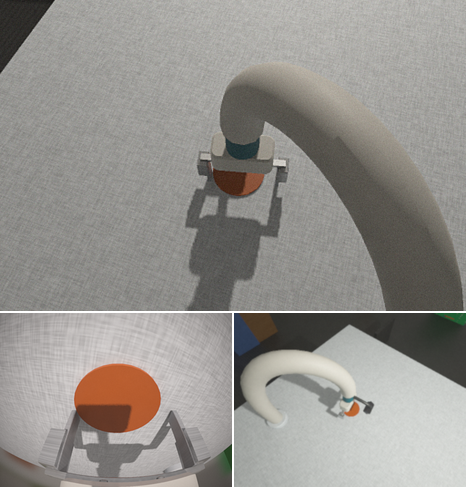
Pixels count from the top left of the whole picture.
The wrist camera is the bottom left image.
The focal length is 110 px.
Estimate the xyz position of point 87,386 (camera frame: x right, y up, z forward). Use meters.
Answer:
(-0.024, 0.012, 0.090)

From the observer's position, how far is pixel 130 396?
97 mm

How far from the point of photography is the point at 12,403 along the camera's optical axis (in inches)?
4.27

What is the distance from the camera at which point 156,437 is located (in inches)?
5.90

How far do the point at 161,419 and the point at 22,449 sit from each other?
371 millimetres

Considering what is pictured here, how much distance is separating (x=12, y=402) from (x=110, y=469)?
268 mm

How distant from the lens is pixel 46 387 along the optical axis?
95mm

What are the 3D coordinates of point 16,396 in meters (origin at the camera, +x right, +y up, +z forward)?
(-0.130, 0.004, 0.101)

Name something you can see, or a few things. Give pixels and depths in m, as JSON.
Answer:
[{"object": "coaster", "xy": [117, 398], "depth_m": 0.099}]

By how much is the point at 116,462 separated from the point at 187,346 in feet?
0.78

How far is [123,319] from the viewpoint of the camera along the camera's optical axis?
0.06 metres

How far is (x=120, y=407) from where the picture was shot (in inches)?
4.17

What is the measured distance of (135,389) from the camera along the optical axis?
0.304 feet

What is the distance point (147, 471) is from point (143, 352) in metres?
0.34

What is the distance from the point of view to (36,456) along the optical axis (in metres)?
0.24
